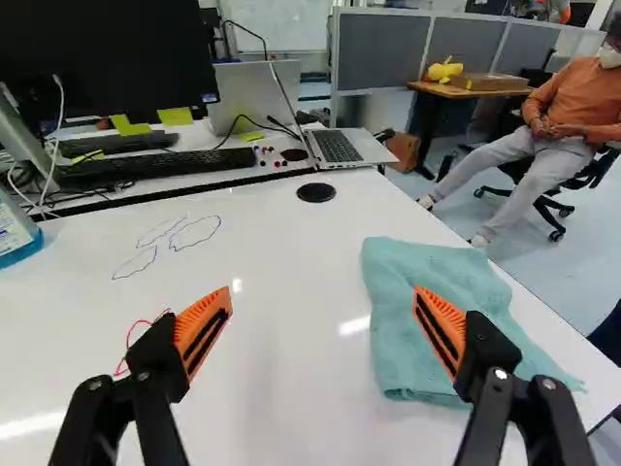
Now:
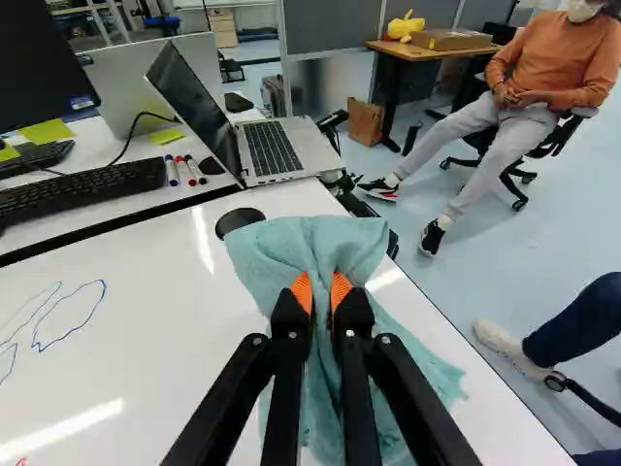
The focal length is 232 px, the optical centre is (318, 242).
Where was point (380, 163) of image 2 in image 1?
[416, 186]
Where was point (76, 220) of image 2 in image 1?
[192, 181]
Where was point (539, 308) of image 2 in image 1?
hidden
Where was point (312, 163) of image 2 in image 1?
[371, 157]
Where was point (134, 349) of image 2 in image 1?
[249, 254]
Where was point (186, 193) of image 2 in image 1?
[273, 170]
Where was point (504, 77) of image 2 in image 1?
[539, 113]
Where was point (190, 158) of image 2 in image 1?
[273, 149]
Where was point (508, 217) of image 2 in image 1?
[546, 246]
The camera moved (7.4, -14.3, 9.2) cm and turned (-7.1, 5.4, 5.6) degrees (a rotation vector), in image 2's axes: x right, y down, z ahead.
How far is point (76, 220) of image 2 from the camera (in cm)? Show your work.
Same point in image 1: (192, 181)
Lens distortion: too large to triangulate
Depth ≈ 42.0 cm
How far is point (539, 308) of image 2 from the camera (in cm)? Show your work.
Same point in image 1: hidden, so can't triangulate
Depth ≈ 111.0 cm
